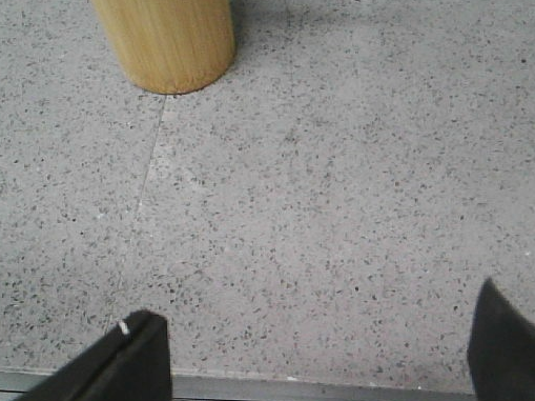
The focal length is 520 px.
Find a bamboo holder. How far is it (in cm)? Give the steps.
Pixel: (164, 11)
Endpoints: (104, 27), (231, 27)
Apparent span = 231 − 104 = 127 px
Real span ≈ 7.6 cm
Distance = focal length × real span ÷ apparent span = 520 × 7.6 ÷ 127 = 31.1 cm
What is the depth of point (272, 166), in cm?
31.3
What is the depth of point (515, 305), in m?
0.27
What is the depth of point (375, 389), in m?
0.25
